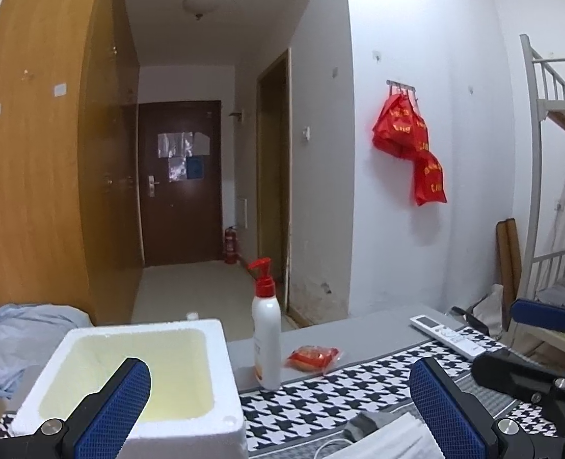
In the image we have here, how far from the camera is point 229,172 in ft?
12.800

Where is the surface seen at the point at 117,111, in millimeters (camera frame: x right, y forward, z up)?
(-1288, 2125, 976)

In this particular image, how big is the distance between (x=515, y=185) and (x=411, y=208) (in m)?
1.252

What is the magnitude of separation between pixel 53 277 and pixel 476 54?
2903 mm

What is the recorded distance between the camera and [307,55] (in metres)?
1.817

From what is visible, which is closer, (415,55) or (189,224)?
(415,55)

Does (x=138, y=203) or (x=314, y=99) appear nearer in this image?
(x=314, y=99)

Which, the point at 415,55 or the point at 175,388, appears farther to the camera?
the point at 415,55

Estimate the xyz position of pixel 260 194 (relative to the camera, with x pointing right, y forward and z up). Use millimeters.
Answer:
(-209, 2933, 331)

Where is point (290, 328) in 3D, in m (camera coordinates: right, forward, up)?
(0.056, 2.157, -0.702)

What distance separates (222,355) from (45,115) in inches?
55.38

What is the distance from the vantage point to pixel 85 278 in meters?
1.207

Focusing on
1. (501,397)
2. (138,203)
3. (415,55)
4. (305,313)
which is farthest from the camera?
(138,203)

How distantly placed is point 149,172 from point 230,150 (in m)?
1.046

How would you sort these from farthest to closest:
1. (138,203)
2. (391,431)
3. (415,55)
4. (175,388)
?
(138,203) → (415,55) → (175,388) → (391,431)

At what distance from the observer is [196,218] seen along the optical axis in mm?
3837

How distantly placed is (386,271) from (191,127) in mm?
3025

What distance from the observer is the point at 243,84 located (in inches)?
131.34

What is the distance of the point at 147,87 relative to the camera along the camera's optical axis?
3363 mm

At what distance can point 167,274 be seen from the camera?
3.404 m

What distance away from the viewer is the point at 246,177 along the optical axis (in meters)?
3.373

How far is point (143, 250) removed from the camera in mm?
3638

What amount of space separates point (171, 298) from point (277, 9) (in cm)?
275.1
